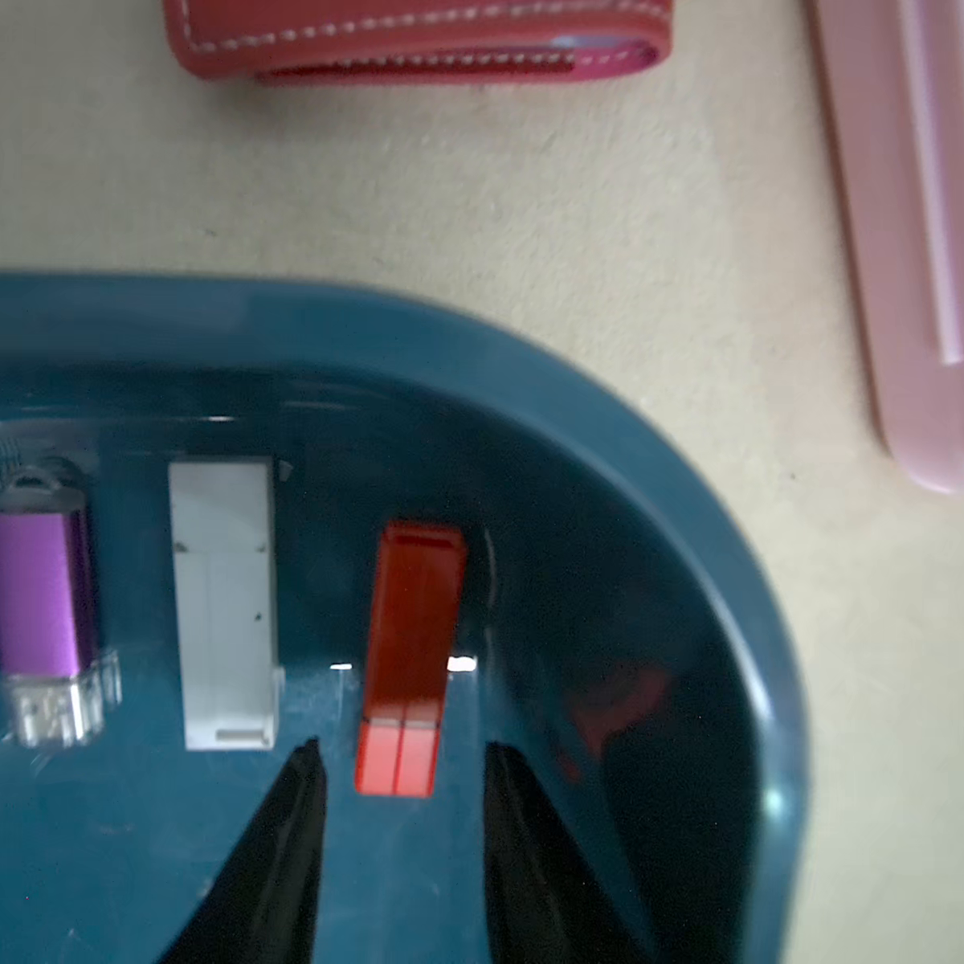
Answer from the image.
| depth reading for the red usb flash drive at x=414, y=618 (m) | 0.10 |
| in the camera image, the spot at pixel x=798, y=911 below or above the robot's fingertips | below |
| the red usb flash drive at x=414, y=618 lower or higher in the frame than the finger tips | higher |
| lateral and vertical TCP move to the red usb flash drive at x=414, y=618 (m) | left by 0.00, then up by 0.02 |
